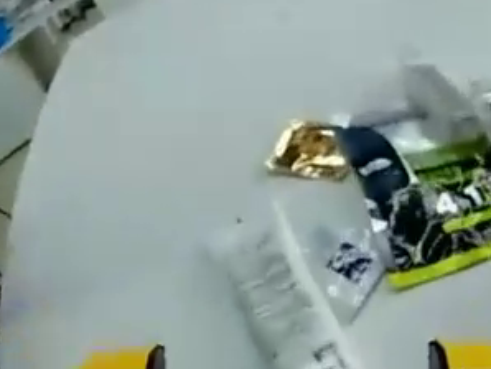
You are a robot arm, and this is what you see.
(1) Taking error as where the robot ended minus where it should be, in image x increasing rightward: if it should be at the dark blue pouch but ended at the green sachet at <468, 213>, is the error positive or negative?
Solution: positive
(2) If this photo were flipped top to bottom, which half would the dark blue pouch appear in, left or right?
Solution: right
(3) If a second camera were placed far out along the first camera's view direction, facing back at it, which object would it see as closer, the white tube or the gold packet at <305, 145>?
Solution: the gold packet
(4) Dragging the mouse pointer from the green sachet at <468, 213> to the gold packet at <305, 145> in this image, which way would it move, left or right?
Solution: left
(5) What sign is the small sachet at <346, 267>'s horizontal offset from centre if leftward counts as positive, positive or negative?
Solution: negative
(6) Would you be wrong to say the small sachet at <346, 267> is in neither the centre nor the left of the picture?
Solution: no
